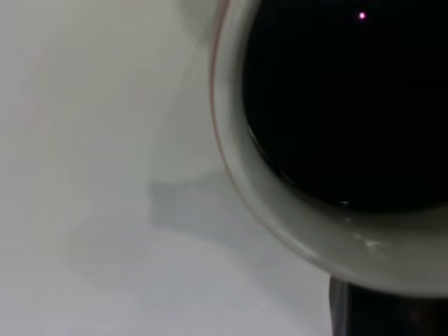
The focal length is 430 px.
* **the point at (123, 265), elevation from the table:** 0mm
